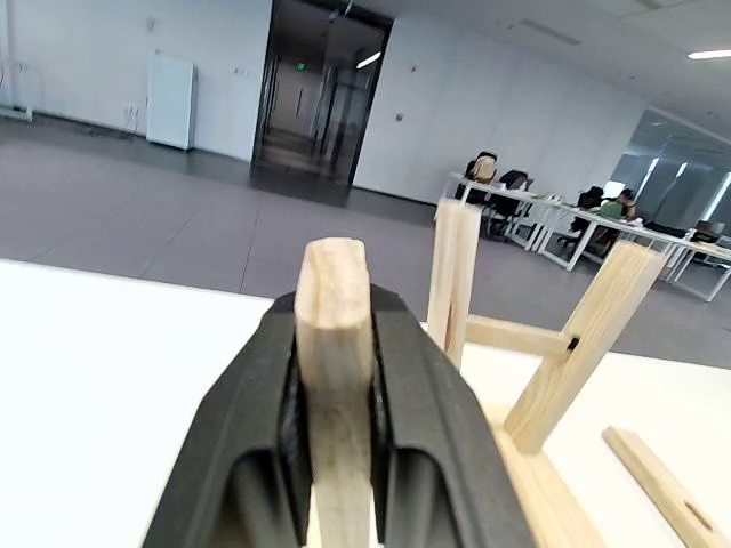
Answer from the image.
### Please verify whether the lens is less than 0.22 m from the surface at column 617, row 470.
No

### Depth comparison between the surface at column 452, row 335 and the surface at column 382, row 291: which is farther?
surface at column 452, row 335

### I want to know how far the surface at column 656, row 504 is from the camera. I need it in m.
0.352

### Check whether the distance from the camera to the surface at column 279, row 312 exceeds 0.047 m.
Yes

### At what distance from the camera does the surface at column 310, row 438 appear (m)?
0.071

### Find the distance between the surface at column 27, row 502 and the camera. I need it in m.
0.208

